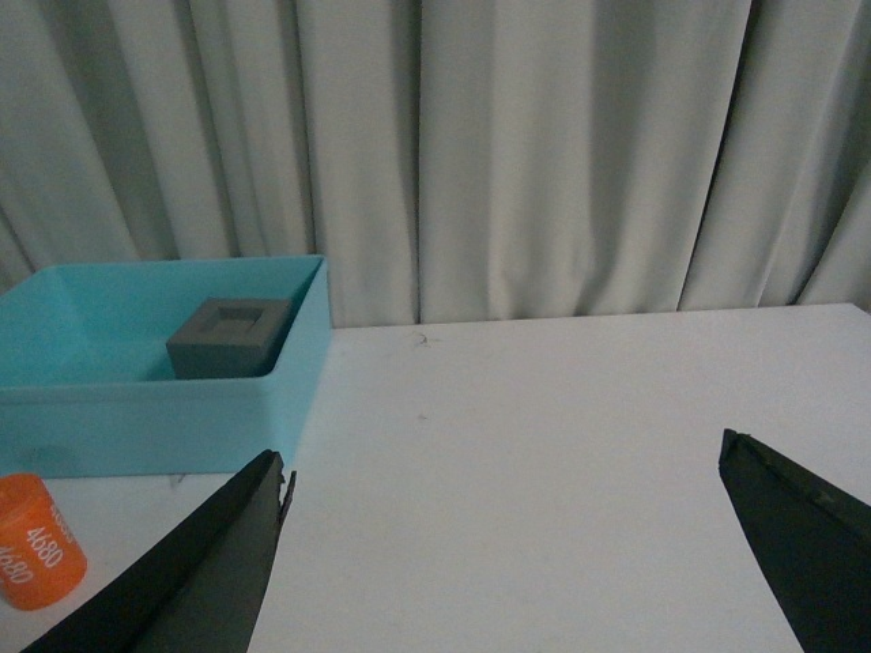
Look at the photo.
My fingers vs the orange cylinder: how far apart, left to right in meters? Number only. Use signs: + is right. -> -0.263
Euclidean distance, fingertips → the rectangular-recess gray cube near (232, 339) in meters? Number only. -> 0.436
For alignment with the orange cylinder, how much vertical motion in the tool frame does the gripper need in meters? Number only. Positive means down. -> 0.234
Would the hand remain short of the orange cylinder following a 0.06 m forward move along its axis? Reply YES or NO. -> YES
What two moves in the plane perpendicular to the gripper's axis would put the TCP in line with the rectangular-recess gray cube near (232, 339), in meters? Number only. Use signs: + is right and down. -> -0.195, 0.181
